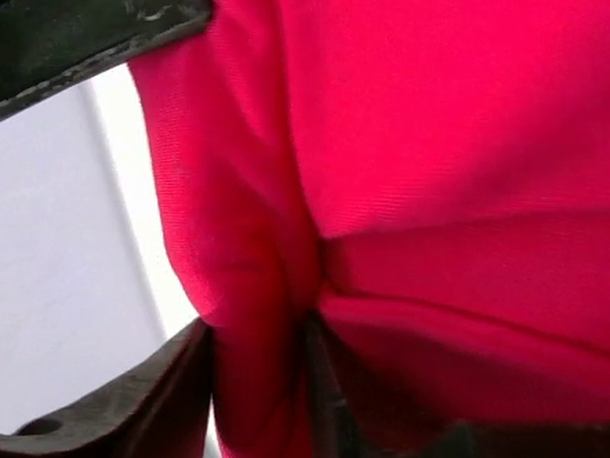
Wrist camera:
Between the red cloth near (475, 112) and the point at (333, 413), the distance is 2.1 inches.
From where the picture was taken, the red cloth near (475, 112) is about 3.1 inches away.
The depth of the point at (282, 33) is 4.5 inches.
